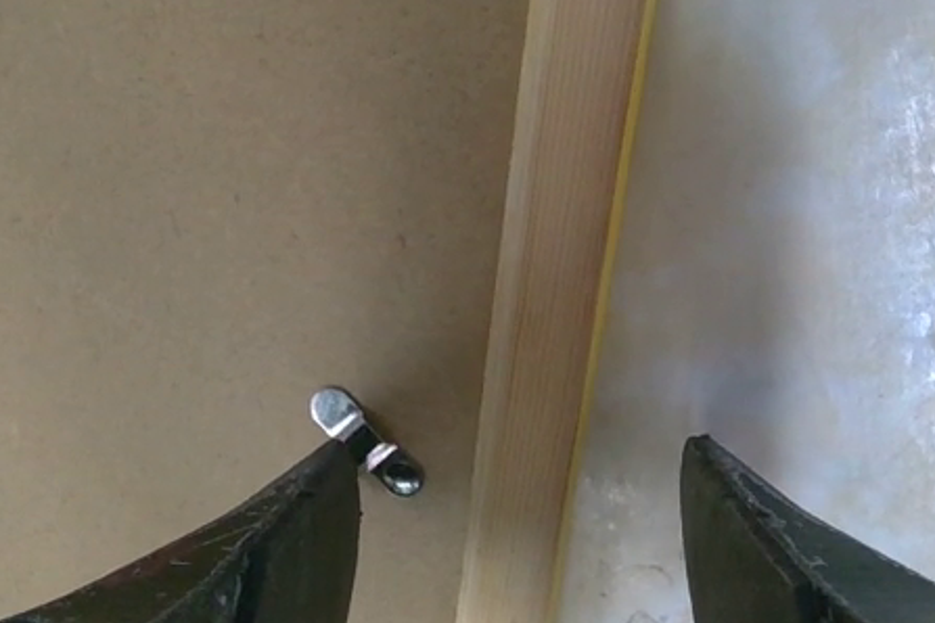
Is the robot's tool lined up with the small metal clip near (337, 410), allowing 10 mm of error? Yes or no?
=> no
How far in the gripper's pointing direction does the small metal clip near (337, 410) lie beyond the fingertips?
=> approx. 0.011 m
